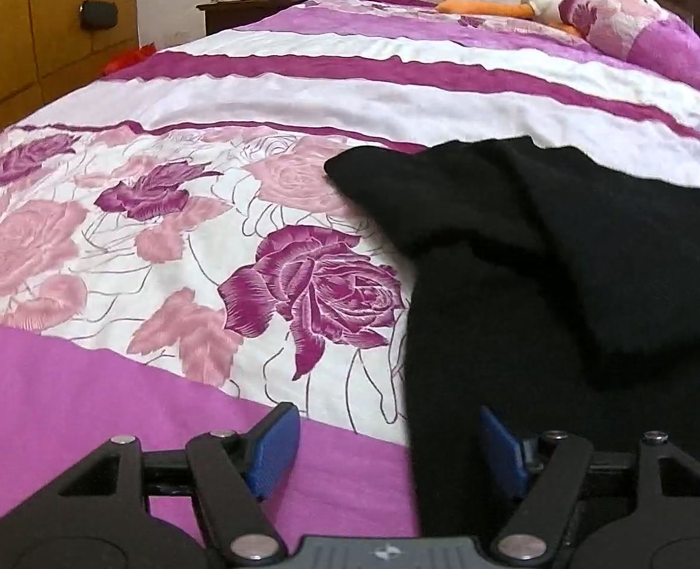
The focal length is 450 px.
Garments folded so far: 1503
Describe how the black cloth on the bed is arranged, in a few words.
loosely folded over
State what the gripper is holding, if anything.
The gripper isn't holding anything.
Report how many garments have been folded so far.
So far, 1503 garments have been folded.
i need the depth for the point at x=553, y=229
About 23.3 cm.
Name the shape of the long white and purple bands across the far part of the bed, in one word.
stripes
